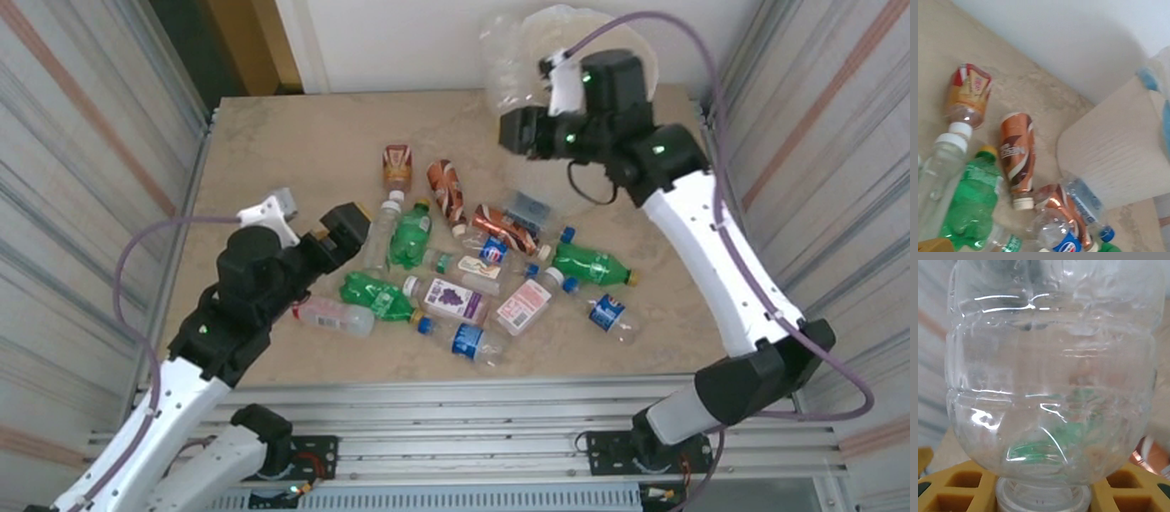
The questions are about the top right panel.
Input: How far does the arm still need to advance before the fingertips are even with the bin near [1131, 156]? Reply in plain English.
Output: Around 33.1 cm to go.
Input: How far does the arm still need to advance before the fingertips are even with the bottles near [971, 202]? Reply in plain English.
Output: Around 18.1 cm to go.
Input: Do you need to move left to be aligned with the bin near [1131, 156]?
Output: no
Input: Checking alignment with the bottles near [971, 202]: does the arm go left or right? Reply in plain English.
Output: Going by the photo, left.
